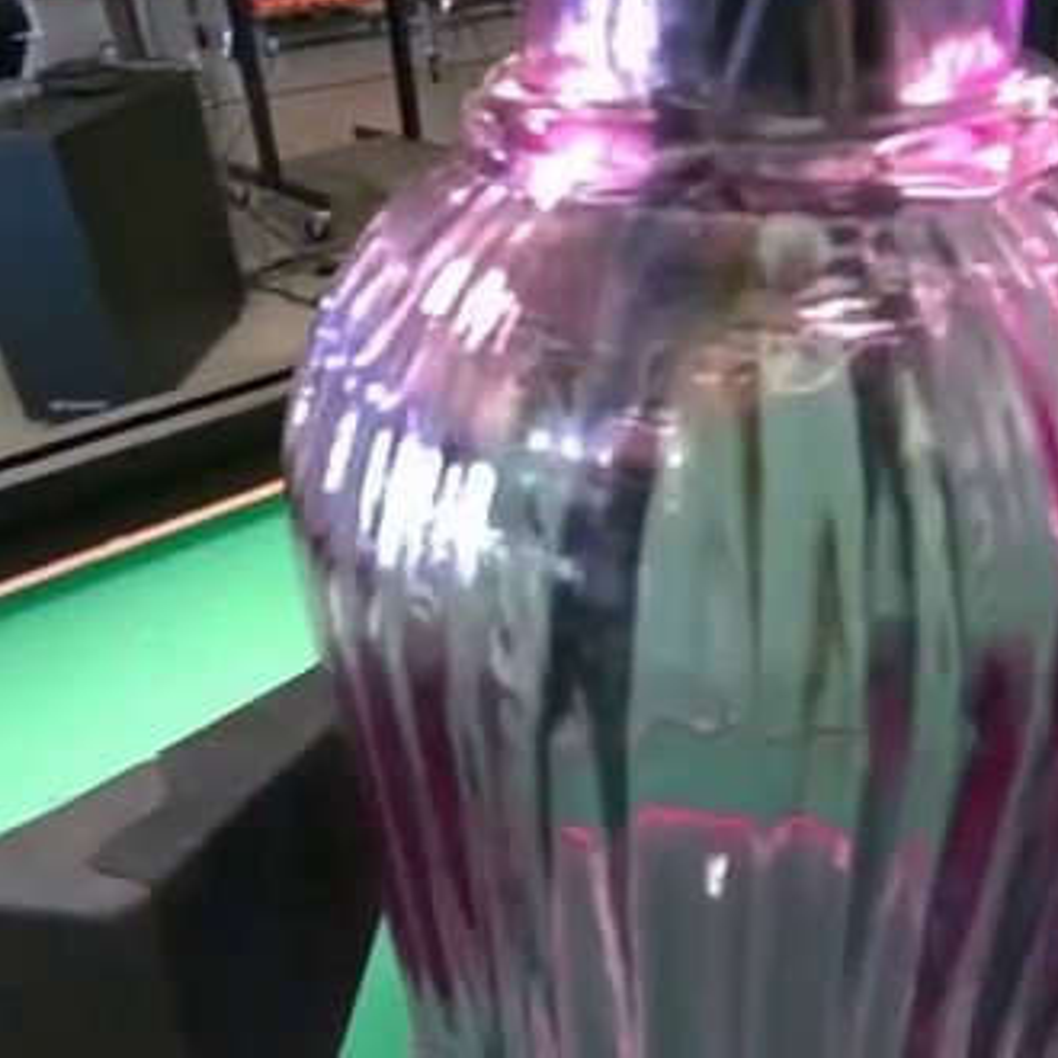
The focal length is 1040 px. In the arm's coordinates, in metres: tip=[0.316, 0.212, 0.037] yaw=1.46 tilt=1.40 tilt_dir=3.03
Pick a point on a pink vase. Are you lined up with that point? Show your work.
Pink vase: pixel (774, 514)
Going straight down, the gripper lands at: (706, 942)
Offset right in the image ≈ -0.002 m
Offset up in the image ≈ -0.039 m (as if seen from straight overhead; perspective puts the point's pixel above the landing spot)
Image right, in the arm's axes = (cos(yaw), sin(yaw)) = (cos(1.46), sin(1.46)) = (0.111, 0.994)
Image up, in the arm's axes = (-sin(yaw), cos(yaw)) = (-0.994, 0.111)
Move = offset right × image right + offset up × image up = -0.002 × (0.111, 0.994) + (-0.039) × (-0.994, 0.111) = (0.039, -0.006) m
Goal = tip + move = (0.316, 0.212) + (0.039, -0.006) = (0.355, 0.206) m
Length of the move = √(0.039² + (-0.006)²) = 0.039 m
Lined up (within 0.02 m)? 0.039 ≥ 0.02, so no
